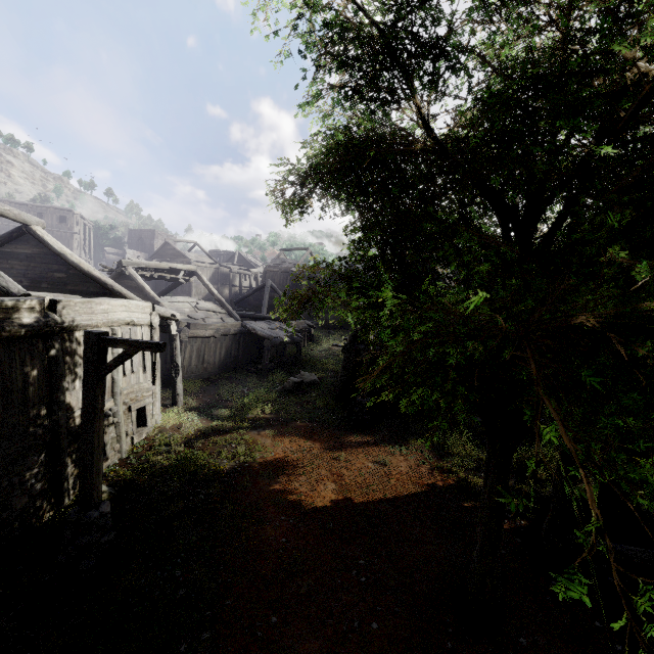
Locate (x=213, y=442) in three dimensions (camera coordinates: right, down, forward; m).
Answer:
(-4.20, 4.28, 12.06)

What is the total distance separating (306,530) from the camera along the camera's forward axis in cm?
822

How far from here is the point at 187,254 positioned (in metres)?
44.9

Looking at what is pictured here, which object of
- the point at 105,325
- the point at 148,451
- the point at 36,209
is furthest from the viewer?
the point at 36,209

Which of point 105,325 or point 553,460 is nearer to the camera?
point 105,325

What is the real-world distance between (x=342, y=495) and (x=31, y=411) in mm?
8089

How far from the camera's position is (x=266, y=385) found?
1764 cm

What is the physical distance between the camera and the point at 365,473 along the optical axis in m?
11.0

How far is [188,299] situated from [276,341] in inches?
238

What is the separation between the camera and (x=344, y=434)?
45.2ft

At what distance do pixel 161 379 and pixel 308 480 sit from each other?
450 inches

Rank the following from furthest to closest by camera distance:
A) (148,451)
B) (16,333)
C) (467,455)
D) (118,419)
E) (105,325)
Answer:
(467,455) → (148,451) → (118,419) → (105,325) → (16,333)

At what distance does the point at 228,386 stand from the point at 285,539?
11.1 m

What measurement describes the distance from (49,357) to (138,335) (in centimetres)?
383

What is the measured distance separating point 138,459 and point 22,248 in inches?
350

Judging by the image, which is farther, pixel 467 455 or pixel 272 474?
pixel 467 455

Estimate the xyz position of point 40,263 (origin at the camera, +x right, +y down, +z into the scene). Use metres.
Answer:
(-10.54, -2.35, 12.02)

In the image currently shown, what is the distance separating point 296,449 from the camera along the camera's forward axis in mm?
12164

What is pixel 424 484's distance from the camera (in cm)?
1054

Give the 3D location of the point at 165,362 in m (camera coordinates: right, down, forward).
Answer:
(-8.78, 1.91, 17.73)

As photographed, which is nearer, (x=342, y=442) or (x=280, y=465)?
(x=280, y=465)

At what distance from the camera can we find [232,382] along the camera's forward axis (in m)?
19.1

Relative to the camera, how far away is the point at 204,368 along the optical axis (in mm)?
19344
